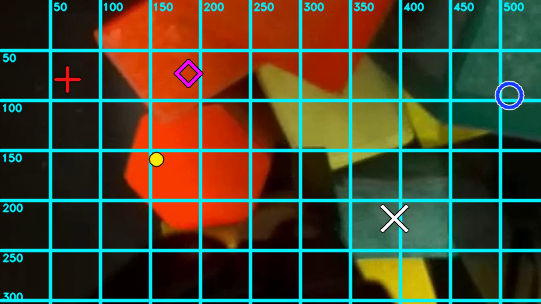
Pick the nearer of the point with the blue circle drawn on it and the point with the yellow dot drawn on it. the point with the blue circle drawn on it
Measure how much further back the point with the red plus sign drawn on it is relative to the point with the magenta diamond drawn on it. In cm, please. 4.0 cm
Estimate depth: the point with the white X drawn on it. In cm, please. 17.4 cm
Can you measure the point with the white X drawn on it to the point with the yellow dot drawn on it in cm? 6.0 cm
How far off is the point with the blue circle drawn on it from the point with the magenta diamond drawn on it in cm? 6.7 cm
